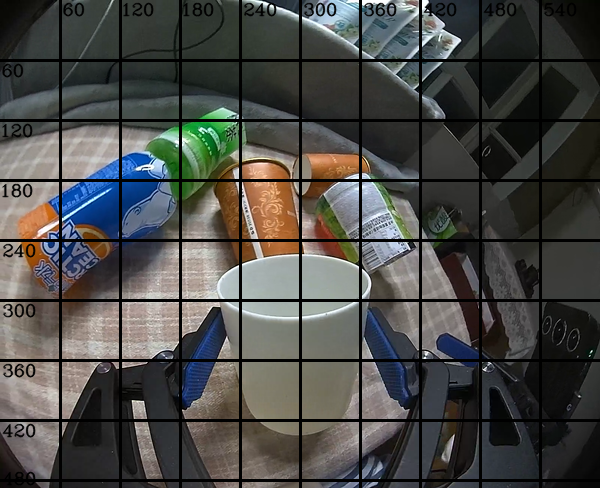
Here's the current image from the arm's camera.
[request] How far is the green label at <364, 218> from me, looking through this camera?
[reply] Roughly 0.209 meters from the viewpoint.
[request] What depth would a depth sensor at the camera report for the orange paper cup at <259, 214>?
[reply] Looks like 0.165 meters.
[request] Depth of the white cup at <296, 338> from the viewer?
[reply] Approximately 0.080 meters.
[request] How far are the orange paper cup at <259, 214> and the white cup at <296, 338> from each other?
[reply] Looks like 0.106 meters.
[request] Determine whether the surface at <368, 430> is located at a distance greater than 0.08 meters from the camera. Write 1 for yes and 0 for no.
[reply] 1
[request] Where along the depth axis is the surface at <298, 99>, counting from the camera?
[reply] Its depth is about 0.294 meters.
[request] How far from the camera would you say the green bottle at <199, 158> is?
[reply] Its depth is about 0.165 meters.
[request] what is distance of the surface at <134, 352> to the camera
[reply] I'd estimate 0.117 meters.
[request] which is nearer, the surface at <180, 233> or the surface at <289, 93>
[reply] I'd say the surface at <180, 233>.
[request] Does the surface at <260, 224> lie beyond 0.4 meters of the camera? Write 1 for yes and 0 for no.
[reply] 0
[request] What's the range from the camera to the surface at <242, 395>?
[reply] It's roughly 0.138 meters from the lens.
